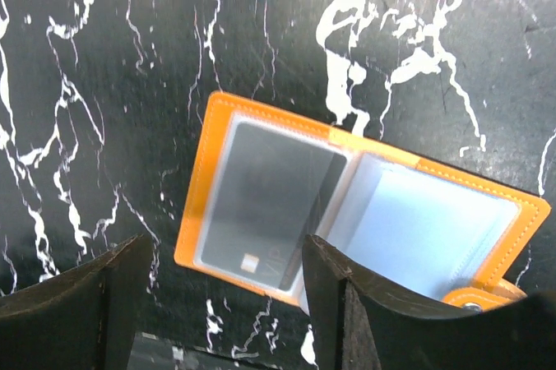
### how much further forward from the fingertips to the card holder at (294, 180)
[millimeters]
43

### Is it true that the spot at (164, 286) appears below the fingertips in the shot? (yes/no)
yes

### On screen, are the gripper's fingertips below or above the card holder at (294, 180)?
below

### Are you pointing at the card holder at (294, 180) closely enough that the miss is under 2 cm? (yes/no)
no

